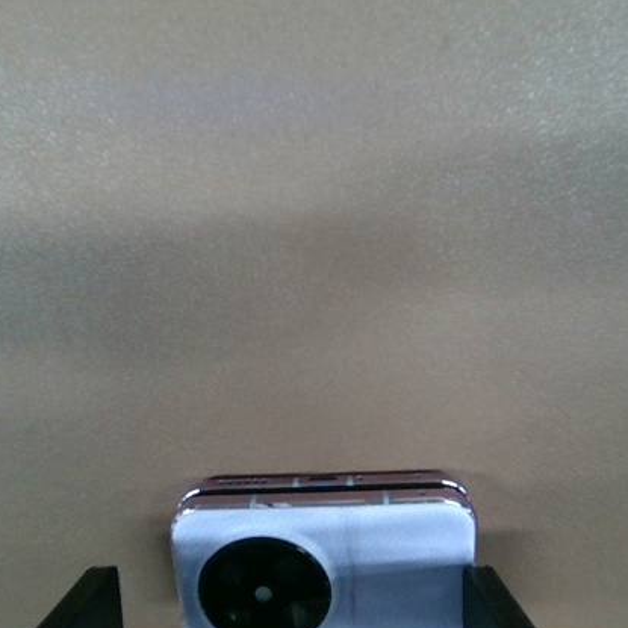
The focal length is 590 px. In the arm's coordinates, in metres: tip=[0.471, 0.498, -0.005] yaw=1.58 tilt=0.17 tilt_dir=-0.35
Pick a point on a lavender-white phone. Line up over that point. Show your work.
Lavender-white phone: pixel (344, 603)
Where the gripper would land: (293, 574)
Offset right in the image ≈ 0.015 m
Offset up in the image ≈ 0.007 m (measured in the arm's xy plane; from this camera angle, the point appears below the landing spot)
Image right, in the arm's axes = (cos(yaw), sin(yaw)) = (cos(1.58), sin(1.58)) = (-0.009, 1.000)
Image up, in the arm's axes = (-sin(yaw), cos(yaw)) = (-1.000, -0.009)
Move = offset right × image right + offset up × image up = 0.015 × (-0.009, 1.000) + 0.007 × (-1.000, -0.009) = (-0.007, 0.015) m
Target = tip + move = (0.471, 0.498) + (-0.007, 0.015) = (0.464, 0.513) m
Distance to move = √((-0.007)² + 0.015²) = 0.017 m
Already lined up (within 0.02 m)? 0.017 < 0.02, so yes
